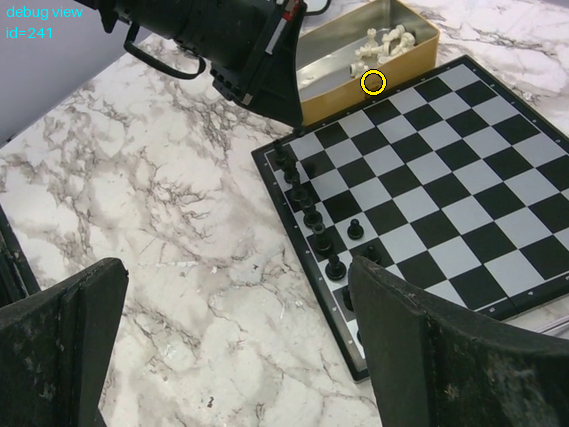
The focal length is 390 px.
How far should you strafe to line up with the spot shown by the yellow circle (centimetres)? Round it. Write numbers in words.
right fifteen centimetres

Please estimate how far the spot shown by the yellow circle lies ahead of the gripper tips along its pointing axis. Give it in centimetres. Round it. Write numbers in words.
thirty-three centimetres

